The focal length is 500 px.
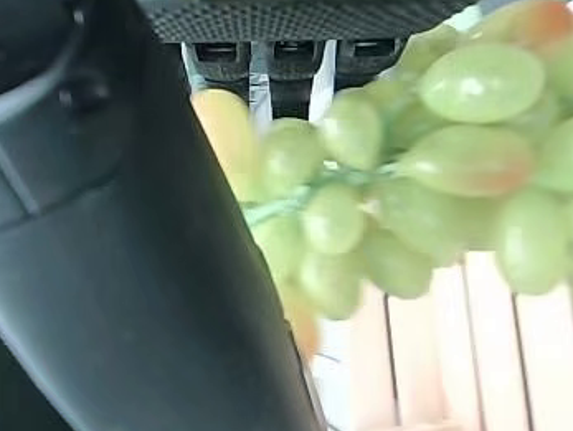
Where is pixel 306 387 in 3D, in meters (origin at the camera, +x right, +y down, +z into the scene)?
(0.003, 0.032, 0.096)

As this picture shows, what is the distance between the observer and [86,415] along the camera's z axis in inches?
2.79

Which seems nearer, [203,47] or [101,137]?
[101,137]

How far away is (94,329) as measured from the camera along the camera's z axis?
2.51 inches

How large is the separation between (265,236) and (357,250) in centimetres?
2.8

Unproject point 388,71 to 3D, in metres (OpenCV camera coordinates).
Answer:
(0.028, -0.040, 0.139)

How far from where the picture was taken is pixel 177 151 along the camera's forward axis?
0.205 ft

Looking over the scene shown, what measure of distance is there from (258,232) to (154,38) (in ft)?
0.300

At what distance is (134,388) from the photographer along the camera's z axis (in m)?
0.070

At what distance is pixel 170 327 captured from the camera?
0.067 m

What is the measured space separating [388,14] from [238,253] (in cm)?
4.6

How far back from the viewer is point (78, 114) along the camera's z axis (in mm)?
53

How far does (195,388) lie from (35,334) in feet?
0.081

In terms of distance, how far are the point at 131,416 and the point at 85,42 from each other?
54 mm

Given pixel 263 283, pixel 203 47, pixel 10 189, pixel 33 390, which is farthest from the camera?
pixel 33 390

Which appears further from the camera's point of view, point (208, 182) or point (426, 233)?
point (426, 233)

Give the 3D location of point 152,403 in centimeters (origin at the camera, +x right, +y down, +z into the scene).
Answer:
(-2.0, 2.8, 7.3)

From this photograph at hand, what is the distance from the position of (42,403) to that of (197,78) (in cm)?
13.5

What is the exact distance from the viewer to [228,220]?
0.232 feet

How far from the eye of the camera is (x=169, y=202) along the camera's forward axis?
0.203 ft

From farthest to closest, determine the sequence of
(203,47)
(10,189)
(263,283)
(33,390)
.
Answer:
(33,390)
(203,47)
(263,283)
(10,189)

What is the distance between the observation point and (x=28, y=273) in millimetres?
58

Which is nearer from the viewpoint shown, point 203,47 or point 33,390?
point 203,47
